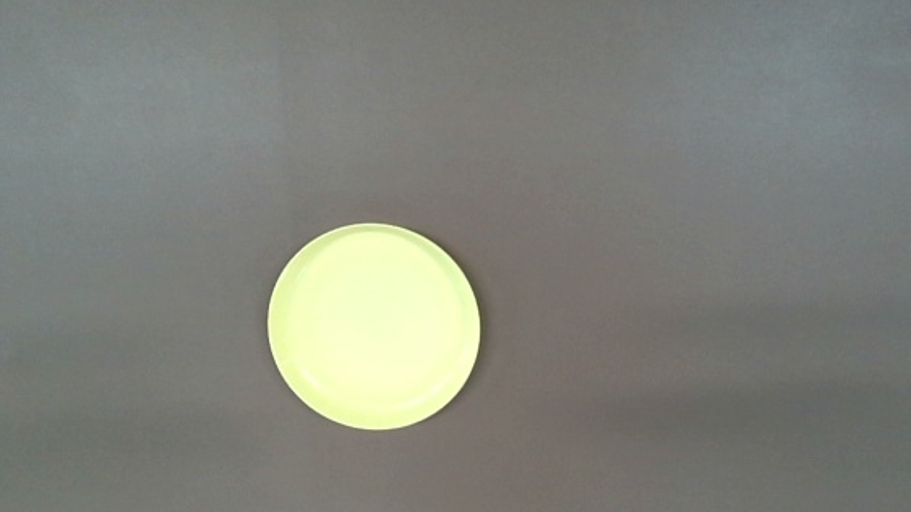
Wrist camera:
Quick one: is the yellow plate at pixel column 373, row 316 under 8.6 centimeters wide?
No
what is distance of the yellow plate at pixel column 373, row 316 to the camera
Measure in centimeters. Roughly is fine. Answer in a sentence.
The yellow plate at pixel column 373, row 316 is at a depth of 56 centimeters.
